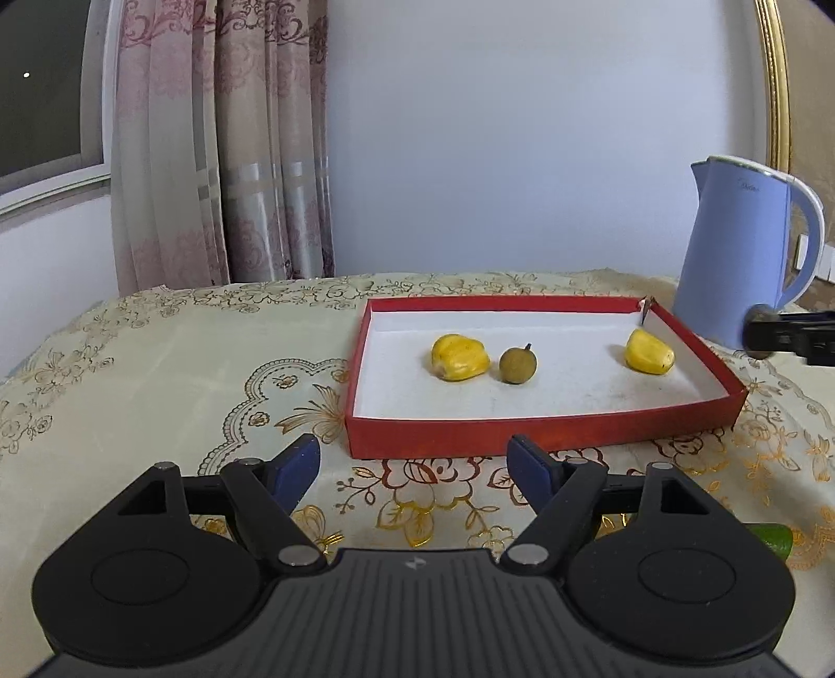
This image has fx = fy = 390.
Operator: Which direction, right or left, would the small round brown-green fruit at 517,363 need to go to end up on the other side of the blue electric kettle at 735,262 as seen by the camera?
Robot: right
Operator: Is the strip of image to the left of the red box at 593,333 narrower than the strip to its right?
Robot: no
